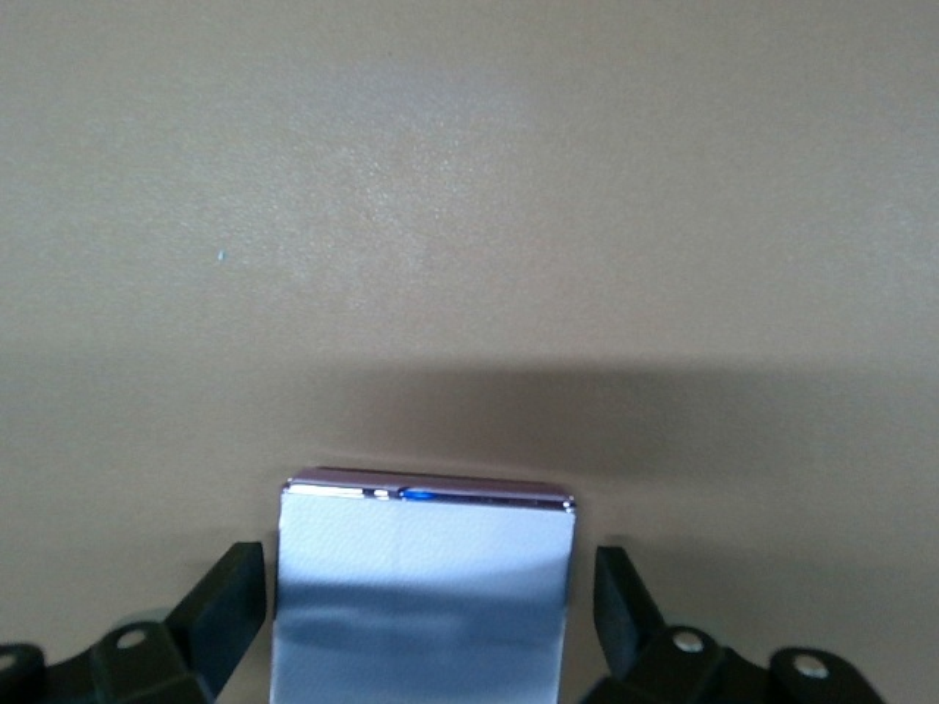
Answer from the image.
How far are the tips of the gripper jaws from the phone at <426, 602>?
24 millimetres
